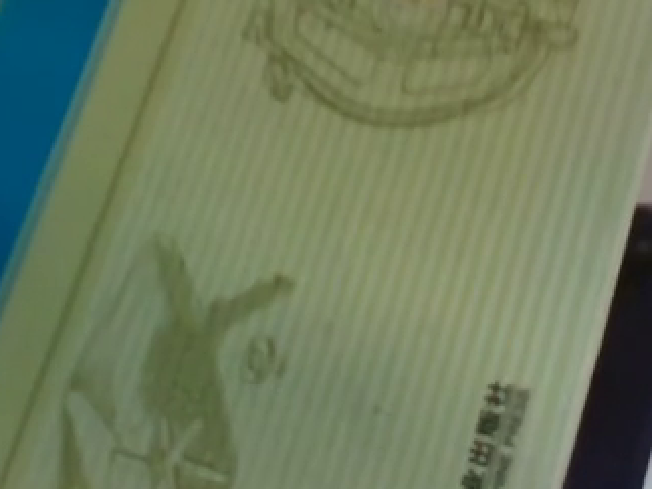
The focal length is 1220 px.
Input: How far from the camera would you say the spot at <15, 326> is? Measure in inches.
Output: 9.7 in
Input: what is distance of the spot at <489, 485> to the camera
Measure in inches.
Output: 8.4 in
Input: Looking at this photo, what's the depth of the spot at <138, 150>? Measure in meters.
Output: 0.251 m
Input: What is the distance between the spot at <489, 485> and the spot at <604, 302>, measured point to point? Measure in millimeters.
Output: 39 mm
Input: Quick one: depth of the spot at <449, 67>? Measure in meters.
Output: 0.239 m
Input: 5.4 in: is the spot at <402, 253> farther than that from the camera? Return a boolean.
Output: True
